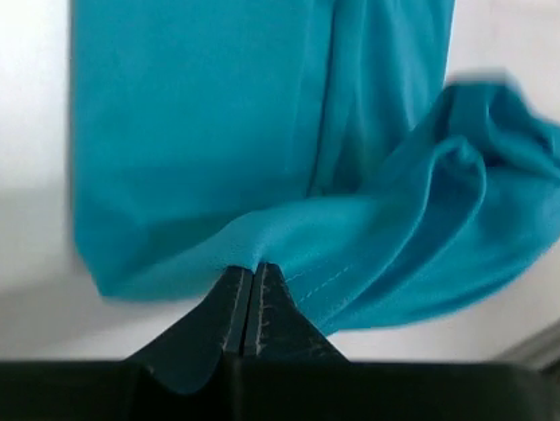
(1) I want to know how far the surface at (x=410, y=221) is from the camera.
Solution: 184 mm.
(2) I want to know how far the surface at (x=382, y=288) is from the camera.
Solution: 188 mm.
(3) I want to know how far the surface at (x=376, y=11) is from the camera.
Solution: 276 mm.
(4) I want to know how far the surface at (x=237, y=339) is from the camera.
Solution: 90 mm.
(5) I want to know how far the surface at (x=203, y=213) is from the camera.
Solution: 244 mm.
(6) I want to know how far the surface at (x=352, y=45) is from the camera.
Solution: 269 mm.
